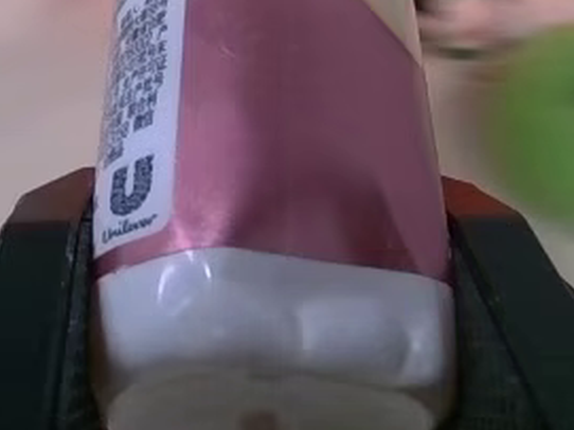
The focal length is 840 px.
Q: How much distance separates the camera from the point at (257, 265)?
A: roughly 7 cm
Q: Now find how far the point at (246, 206) is from the point at (395, 90).
A: roughly 2 cm
Q: Depth estimate for the point at (115, 310), please.
A: roughly 7 cm
Q: Can you tell how far the point at (73, 327) is from the camera?
A: roughly 7 cm
Q: So how far away from us is the point at (395, 90) in this picture?
A: roughly 8 cm
